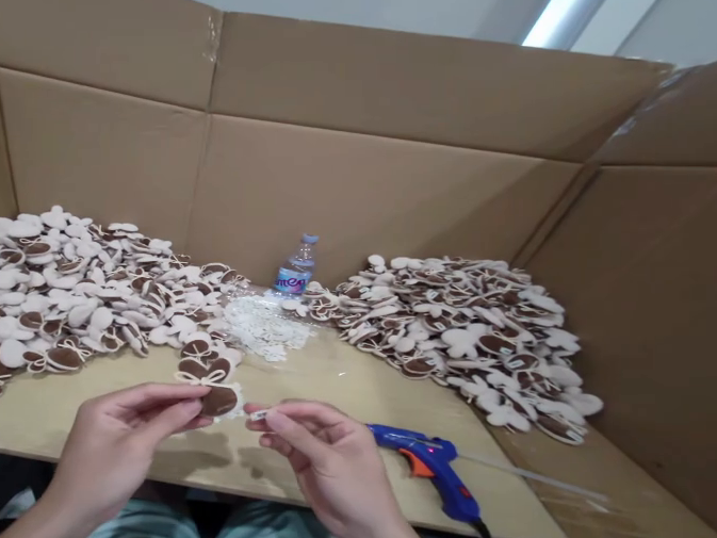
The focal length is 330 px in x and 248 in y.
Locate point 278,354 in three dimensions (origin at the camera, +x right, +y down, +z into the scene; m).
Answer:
(-0.119, 0.182, 0.527)

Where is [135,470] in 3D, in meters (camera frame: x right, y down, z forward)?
(-0.123, 0.161, 0.150)

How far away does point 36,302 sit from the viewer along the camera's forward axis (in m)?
0.371

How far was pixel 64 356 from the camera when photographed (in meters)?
0.303

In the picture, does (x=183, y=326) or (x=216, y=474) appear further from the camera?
(x=183, y=326)

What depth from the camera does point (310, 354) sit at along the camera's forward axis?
0.563 meters

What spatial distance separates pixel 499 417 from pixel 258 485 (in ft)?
1.235

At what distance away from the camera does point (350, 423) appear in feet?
0.889

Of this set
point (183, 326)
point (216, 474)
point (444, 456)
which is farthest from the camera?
point (183, 326)

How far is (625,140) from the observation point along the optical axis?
0.798 meters

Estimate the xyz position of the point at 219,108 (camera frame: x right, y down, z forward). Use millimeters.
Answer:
(-260, -413, 656)

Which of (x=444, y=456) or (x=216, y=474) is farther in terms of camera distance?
(x=444, y=456)

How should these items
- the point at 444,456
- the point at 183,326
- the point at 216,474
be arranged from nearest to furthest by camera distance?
the point at 216,474, the point at 444,456, the point at 183,326

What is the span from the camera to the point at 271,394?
1.404 ft

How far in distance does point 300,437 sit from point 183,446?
6.44 inches

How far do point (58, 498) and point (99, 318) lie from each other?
1.048 feet

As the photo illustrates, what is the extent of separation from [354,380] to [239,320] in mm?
231

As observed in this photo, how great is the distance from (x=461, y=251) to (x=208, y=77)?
696 millimetres

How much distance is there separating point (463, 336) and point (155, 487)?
22.45 inches

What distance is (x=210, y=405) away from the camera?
0.208 metres

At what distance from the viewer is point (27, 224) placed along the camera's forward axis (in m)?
0.453

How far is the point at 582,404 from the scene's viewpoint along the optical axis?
640 millimetres
